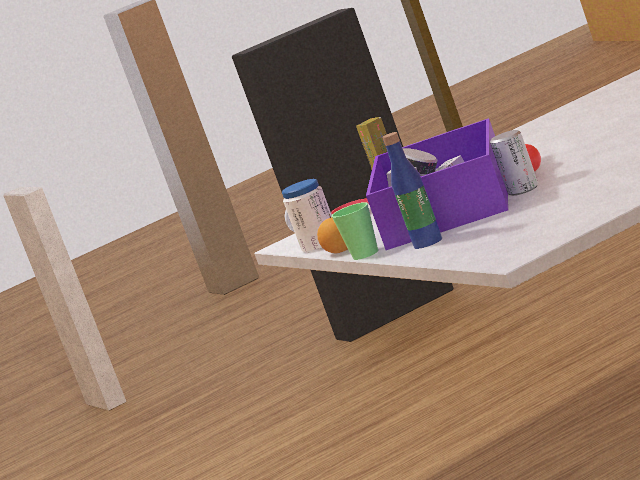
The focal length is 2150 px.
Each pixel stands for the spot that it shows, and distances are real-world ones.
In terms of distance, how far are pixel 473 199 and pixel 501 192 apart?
57 millimetres

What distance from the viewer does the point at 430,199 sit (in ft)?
14.120

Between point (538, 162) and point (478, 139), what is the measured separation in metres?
0.180

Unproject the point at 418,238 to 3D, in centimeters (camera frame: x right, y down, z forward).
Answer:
(19.4, -0.3, 424.4)

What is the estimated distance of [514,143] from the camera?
14.325ft

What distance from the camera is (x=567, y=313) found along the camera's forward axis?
18.827 ft

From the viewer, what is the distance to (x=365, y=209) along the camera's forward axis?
14.182 ft

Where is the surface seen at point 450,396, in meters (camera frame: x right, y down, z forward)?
(0.328, 0.393, 5.406)

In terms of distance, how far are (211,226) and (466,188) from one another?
3125 mm

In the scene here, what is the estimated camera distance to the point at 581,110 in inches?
196.53

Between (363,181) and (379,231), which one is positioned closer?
(379,231)

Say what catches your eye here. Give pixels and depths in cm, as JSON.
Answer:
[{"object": "can", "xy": [514, 162], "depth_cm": 437.2}, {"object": "jar", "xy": [306, 212], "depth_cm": 452.7}]

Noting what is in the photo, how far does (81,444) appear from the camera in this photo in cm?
619.2

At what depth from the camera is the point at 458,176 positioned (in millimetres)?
4288

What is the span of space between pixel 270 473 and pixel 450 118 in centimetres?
157.1

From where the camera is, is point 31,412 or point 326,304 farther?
point 31,412

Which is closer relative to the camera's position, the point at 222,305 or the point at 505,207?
the point at 505,207

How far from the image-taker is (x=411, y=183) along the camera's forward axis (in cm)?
421.7
